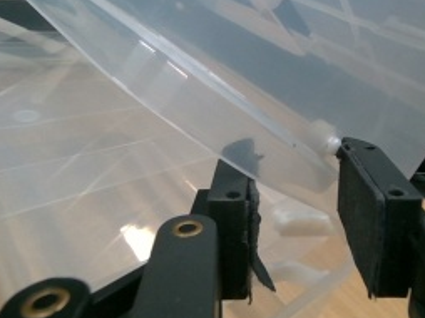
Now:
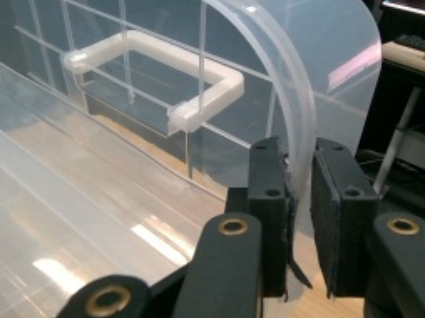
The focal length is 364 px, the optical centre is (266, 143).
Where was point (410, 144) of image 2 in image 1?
out of view
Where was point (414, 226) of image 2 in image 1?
on the gripper
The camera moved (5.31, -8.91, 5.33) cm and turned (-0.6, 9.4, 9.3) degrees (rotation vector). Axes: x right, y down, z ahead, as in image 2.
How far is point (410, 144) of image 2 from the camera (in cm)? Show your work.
Same point in image 1: out of view, so can't triangulate
Estimated depth ≈ 154.8 cm
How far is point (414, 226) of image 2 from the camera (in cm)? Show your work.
Same point in image 1: it moves with the camera, so can't triangulate
Estimated depth ≈ 7.1 cm
